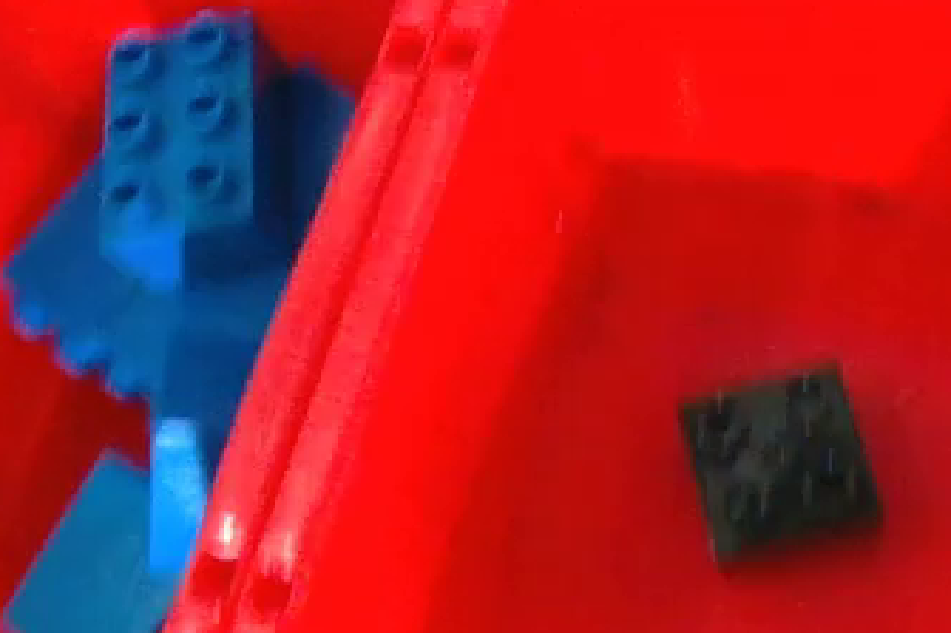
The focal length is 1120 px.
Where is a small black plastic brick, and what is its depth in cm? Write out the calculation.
Position in the image: (784, 475)
Edge pixels: (698, 484), (857, 442)
Apparent size = sqrt((857 - 698)^2 + (484 - 442)^2) = 164 px
Real size: about 3.0 cm
Distance = focal length * real size / apparent size = 1120 * 3.0 / 164 = 20.5 cm
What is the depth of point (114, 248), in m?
0.214
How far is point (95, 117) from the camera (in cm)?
26.1
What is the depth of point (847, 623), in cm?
21.2
